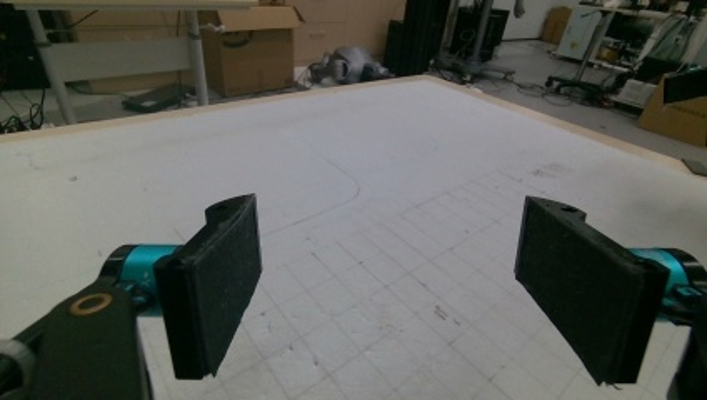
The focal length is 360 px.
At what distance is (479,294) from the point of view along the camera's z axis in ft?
0.71

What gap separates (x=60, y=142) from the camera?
0.32m

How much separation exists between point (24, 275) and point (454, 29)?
4049mm

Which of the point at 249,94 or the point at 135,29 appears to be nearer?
the point at 135,29

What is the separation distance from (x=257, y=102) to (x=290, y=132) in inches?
4.22

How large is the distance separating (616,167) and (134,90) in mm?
2575

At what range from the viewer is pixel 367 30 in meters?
3.23

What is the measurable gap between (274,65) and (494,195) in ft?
7.93

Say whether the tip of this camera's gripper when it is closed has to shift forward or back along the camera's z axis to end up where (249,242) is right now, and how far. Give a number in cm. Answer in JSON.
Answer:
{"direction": "back", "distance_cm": 2.1}

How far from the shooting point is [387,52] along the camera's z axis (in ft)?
10.62

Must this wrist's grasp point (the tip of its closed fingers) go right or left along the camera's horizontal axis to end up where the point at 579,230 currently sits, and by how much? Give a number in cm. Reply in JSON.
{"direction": "right", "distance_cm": 3.9}

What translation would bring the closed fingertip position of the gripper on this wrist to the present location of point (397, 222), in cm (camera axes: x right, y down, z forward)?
(2.3, 0.9, 15.7)

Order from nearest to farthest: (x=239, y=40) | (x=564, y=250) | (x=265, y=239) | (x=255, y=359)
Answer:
(x=564, y=250), (x=255, y=359), (x=265, y=239), (x=239, y=40)

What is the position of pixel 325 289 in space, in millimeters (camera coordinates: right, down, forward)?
(-16, 51, 209)

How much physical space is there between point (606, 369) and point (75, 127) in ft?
1.45

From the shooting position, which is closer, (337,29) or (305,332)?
(305,332)

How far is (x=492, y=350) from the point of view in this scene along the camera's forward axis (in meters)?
0.18

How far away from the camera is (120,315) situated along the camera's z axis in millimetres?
59

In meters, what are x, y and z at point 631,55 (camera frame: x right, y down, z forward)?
(2.725, -1.419, 3.529)

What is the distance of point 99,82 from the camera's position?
2.16 meters

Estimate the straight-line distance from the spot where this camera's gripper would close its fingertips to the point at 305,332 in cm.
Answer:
9.9

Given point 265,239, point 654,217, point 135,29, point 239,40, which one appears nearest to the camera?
point 265,239

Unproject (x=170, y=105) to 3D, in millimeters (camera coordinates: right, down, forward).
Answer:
(-1072, -552, 2110)

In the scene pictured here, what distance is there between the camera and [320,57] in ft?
10.05

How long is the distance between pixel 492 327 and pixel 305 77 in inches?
107.39

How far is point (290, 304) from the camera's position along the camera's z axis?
19.8cm

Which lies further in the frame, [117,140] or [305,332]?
[117,140]
